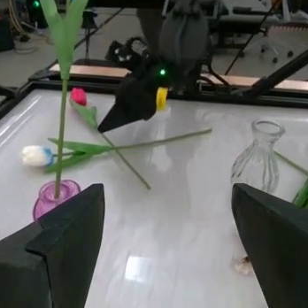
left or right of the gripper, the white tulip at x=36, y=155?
left

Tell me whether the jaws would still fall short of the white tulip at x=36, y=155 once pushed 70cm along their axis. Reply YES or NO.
NO

